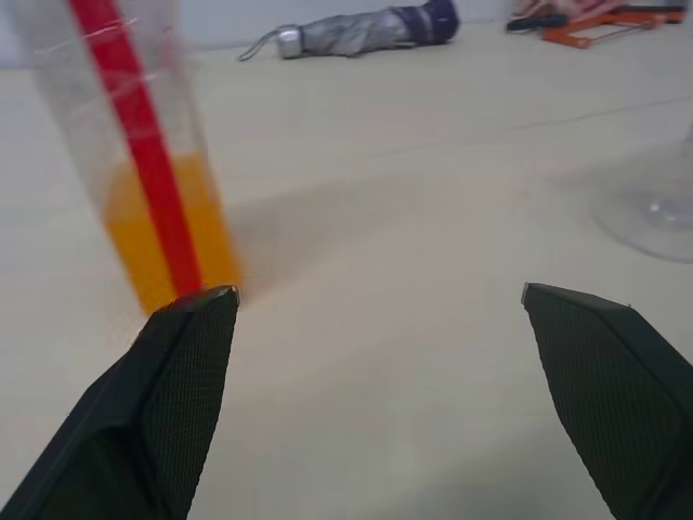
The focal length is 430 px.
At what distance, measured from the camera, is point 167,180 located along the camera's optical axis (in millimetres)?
146

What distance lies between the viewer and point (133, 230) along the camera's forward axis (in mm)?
154

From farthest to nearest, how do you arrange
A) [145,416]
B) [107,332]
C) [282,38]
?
[282,38]
[107,332]
[145,416]

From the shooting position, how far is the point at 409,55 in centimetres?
52.8

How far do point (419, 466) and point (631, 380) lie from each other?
8.2cm

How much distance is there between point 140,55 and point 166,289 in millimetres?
86

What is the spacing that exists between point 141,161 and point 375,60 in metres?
0.44

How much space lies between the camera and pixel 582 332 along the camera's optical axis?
3.15 inches

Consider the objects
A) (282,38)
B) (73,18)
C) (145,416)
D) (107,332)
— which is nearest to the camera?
(145,416)

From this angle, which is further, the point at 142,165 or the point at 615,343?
the point at 142,165

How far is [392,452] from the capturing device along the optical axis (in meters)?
0.14

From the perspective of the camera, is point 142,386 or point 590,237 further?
point 590,237

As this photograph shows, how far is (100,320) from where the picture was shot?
7.19 inches

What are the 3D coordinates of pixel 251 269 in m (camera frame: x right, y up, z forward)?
(-0.046, -0.004, 0.209)

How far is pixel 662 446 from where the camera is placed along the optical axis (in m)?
0.06

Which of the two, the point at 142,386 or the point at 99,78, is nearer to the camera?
the point at 142,386

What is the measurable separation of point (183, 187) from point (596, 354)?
135 millimetres

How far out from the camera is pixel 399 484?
0.13m

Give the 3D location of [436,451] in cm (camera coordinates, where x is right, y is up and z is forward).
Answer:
(2.8, -6.0, 13.4)

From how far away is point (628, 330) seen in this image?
0.235ft

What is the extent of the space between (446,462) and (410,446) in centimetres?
1.2

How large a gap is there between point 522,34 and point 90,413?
2.372 ft

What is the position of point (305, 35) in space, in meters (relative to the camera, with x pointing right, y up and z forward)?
(-0.050, 0.274, 0.514)
